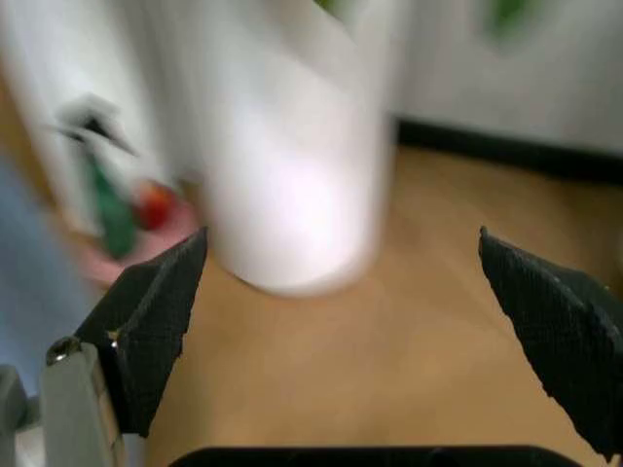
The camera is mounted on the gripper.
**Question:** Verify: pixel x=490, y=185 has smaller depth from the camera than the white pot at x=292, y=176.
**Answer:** no

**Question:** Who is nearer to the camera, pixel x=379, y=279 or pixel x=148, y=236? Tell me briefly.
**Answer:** The nearer one is pixel x=379, y=279.

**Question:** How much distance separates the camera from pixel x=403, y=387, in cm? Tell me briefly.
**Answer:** 43.0 cm.

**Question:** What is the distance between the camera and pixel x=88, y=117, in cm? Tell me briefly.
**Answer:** 51.3 cm.

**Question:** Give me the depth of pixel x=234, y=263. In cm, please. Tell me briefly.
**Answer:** 55.3 cm.

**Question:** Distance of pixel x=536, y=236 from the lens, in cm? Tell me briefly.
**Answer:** 60.1 cm.

